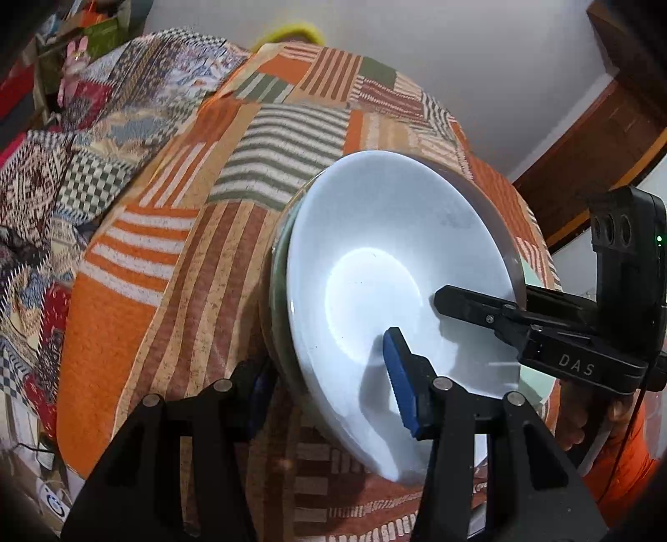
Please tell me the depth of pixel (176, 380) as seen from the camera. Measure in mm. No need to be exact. 129 mm
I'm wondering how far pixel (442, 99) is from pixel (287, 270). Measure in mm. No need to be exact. 1834 mm
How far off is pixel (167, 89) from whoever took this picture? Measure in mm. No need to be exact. 429 mm
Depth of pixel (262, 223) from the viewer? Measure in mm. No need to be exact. 198 mm
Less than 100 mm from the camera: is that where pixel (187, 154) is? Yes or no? No
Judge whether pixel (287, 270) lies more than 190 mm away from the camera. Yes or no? No
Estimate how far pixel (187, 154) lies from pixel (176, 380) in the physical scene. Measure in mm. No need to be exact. 256 mm
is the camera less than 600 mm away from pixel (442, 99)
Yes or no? No
